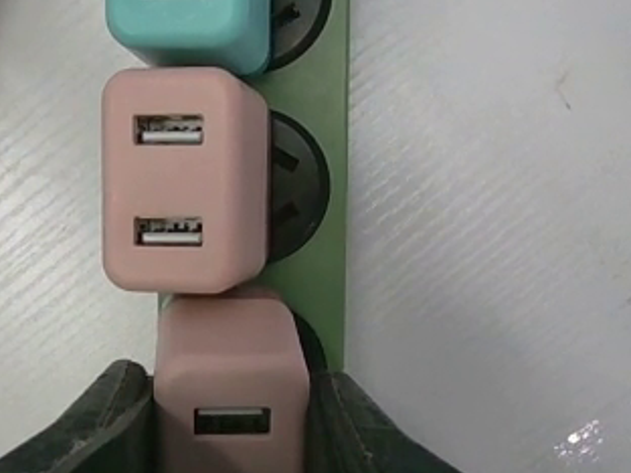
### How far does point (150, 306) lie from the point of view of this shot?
About 0.22 m from the camera.

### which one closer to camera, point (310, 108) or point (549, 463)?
That would be point (310, 108).

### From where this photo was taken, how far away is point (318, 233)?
About 0.19 m from the camera.

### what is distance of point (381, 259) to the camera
I'd estimate 0.22 m.

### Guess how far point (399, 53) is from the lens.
Somewhere near 0.21 m.

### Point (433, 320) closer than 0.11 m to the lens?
No.

